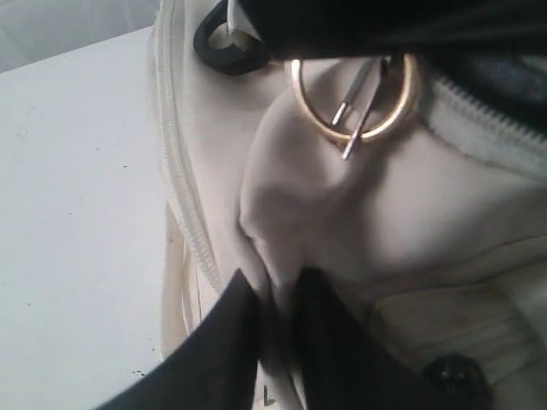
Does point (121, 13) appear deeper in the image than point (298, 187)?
yes
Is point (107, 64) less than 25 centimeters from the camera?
no
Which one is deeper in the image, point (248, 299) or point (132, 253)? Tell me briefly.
Of the two, point (132, 253) and point (248, 299), the farther is point (132, 253).
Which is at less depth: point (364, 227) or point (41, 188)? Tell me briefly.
Of the two, point (364, 227) and point (41, 188), the one nearest the camera is point (364, 227).
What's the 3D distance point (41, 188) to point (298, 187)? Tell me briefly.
Point (41, 188) and point (298, 187) sit about 38.2 centimeters from each other.
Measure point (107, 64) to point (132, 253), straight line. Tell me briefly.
The segment joining point (107, 64) and point (132, 253) has a length of 31.1 centimeters.
